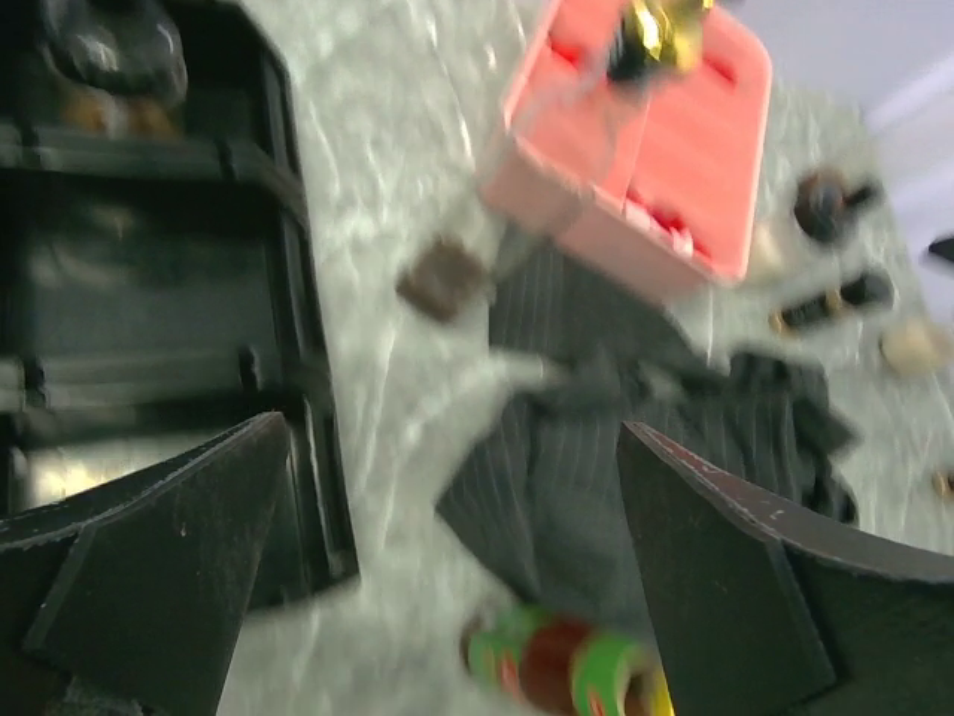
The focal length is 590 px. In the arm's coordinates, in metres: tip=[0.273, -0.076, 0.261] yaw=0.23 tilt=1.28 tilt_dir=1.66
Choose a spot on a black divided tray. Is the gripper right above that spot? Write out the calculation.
Black divided tray: pixel (160, 324)
Where the gripper would land: (302, 519)
Offset right in the image ≈ -0.098 m
Offset up in the image ≈ 0.111 m
Image right, in the arm's axes = (cos(yaw), sin(yaw)) = (cos(0.23), sin(0.23)) = (0.974, 0.228)
Image up, in the arm's axes = (-sin(yaw), cos(yaw)) = (-0.228, 0.974)
Move = offset right * image right + offset up * image up = -0.098 * (0.974, 0.228) + 0.111 * (-0.228, 0.974) = (-0.121, 0.086) m
New position = tip + move = (0.273, -0.076) + (-0.121, 0.086) = (0.152, 0.010) m
Distance to move = sqrt((-0.121)^2 + 0.086^2) = 0.148 m
Lined up (within 0.02 m)? 0.148 >= 0.02, so no
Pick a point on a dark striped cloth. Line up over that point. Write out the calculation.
Dark striped cloth: pixel (531, 503)
Where the gripper would land: (302, 519)
Offset right in the image ≈ 0.139 m
Offset up in the image ≈ 0.016 m
Image right, in the arm's axes = (cos(yaw), sin(yaw)) = (cos(0.23), sin(0.23)) = (0.974, 0.228)
Image up, in the arm's axes = (-sin(yaw), cos(yaw)) = (-0.228, 0.974)
Move = offset right * image right + offset up * image up = 0.139 * (0.974, 0.228) + 0.016 * (-0.228, 0.974) = (0.132, 0.047) m
New position = tip + move = (0.273, -0.076) + (0.132, 0.047) = (0.405, -0.029) m
Distance to move = sqrt(0.132^2 + 0.047^2) = 0.140 m
Lined up before moving (within 0.02 m)? 0.140 >= 0.02, so no
